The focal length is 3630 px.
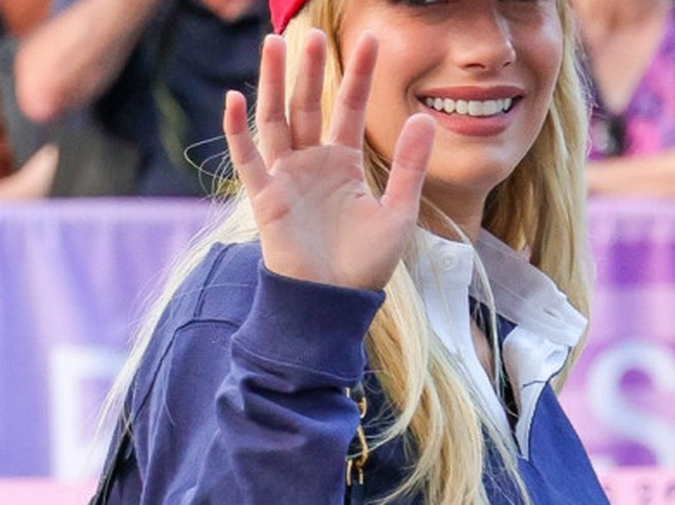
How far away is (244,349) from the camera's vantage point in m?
3.05

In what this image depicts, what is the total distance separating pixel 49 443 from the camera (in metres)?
8.95

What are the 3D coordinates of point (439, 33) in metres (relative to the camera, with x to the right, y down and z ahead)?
(0.11, -0.24, 3.93)

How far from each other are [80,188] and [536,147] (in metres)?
4.89

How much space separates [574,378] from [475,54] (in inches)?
196

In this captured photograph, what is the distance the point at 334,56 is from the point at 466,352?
363 mm

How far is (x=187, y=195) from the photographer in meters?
9.52

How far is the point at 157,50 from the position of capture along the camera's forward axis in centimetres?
948

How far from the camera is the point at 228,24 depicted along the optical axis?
941 cm

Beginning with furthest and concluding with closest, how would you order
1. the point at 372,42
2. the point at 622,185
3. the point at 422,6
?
the point at 622,185 > the point at 422,6 > the point at 372,42

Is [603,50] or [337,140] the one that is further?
[603,50]

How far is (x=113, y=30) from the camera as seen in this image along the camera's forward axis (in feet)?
30.8

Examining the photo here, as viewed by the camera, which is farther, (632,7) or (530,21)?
(632,7)

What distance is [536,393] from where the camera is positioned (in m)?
4.06

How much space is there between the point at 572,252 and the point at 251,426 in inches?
72.5

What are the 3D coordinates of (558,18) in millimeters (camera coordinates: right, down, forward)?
(260, -277, 4274)

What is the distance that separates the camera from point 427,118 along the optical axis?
323 centimetres

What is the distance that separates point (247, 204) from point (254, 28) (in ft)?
18.6

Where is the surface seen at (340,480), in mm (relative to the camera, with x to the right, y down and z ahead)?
(3, 192, 3062)

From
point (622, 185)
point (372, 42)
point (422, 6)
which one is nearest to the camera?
point (372, 42)

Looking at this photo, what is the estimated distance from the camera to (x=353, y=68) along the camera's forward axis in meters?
3.17

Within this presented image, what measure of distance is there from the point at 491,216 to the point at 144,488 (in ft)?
5.11
